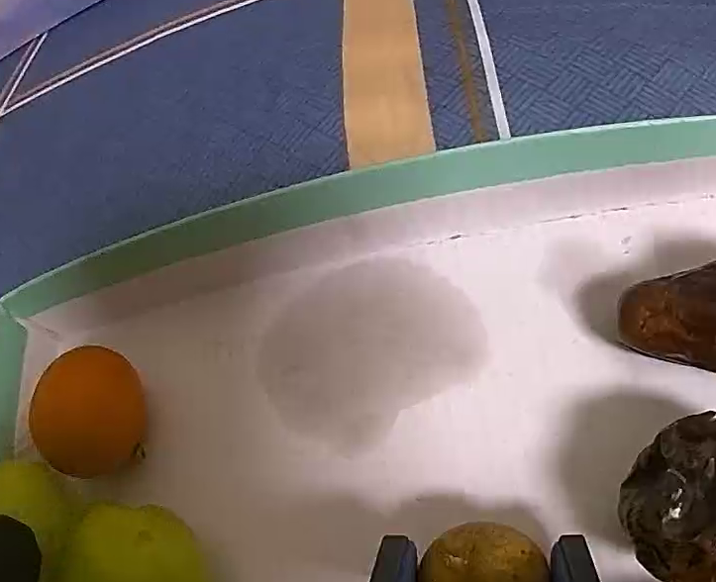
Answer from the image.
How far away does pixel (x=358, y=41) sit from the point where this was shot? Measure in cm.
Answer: 20.0 centimeters
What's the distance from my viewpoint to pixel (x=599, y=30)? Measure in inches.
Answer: 7.0 inches
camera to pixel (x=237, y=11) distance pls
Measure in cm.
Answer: 23.8 centimeters
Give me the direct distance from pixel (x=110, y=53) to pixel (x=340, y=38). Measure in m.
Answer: 0.127 meters
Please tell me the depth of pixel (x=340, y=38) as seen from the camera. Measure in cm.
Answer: 20.4 centimeters
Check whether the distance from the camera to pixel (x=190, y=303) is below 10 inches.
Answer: yes
